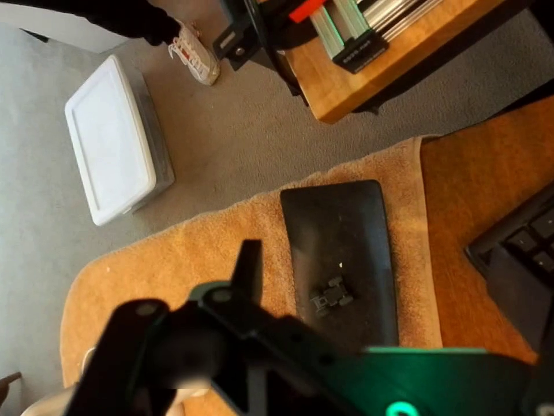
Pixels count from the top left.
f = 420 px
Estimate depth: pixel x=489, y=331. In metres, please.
It's 0.328 m away.

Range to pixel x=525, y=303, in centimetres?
The depth is 13.2 cm.

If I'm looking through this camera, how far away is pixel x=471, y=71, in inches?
44.2 in, roughly.

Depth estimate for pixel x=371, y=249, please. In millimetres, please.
The camera is 373 mm from pixel x=371, y=249.

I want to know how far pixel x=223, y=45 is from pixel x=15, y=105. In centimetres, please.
My estimate is 298.1 cm.

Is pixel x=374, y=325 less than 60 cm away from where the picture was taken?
yes

